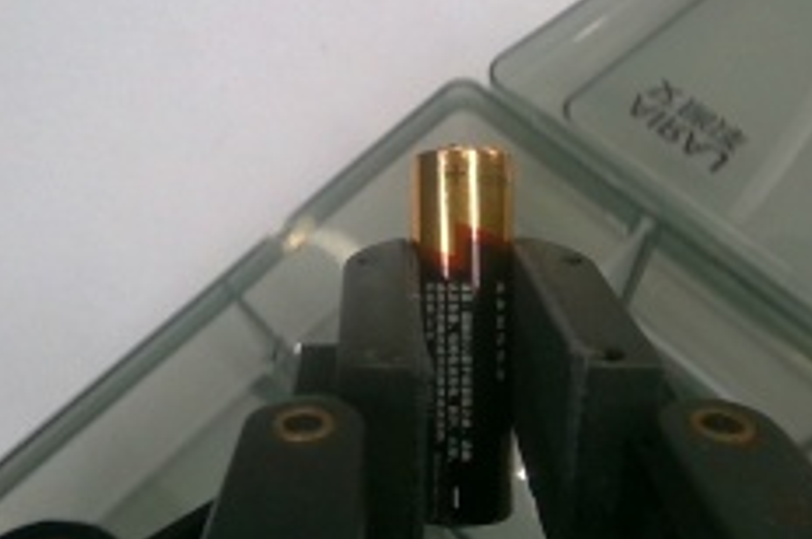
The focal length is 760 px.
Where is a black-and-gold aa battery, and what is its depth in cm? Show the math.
Pixel: (460, 176)
Endpoints: (462, 148), (462, 523)
Size in pixels = 523 − 148 = 375 px
Actual size ≈ 4.7 cm
Depth = focal length × actual size ÷ size in pixels = 760 × 4.7 ÷ 375 = 9.5 cm
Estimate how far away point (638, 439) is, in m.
0.07
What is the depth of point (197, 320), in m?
0.14
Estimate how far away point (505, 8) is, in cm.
21.9
